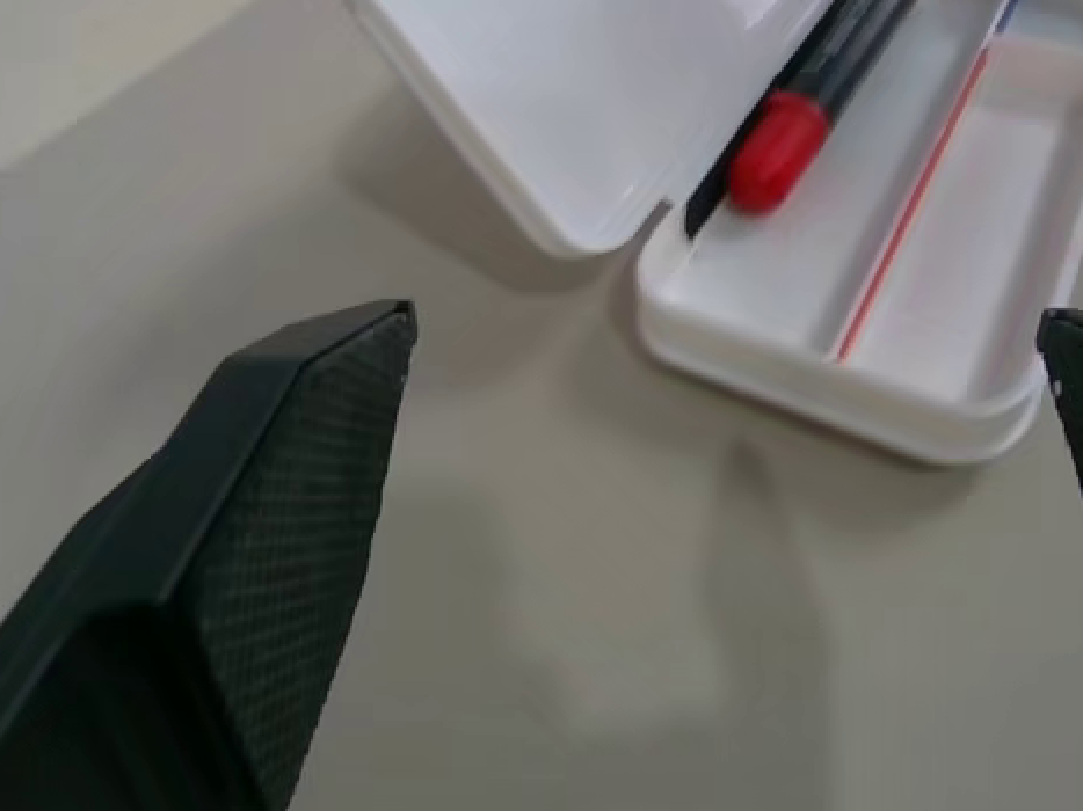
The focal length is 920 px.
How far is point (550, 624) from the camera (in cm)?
16.8
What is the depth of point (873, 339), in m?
0.208
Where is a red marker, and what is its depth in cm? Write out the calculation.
Pixel: (796, 121)
Edge pixels: (793, 62), (850, 98)
Size in the image = sqrt((850 - 793)^2 + (98 - 62)^2) = 67 px
Real size ≈ 1.8 cm
Depth = focal length * real size / size in the image = 920 * 1.8 / 67 = 24.7 cm
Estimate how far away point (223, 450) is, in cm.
6.6
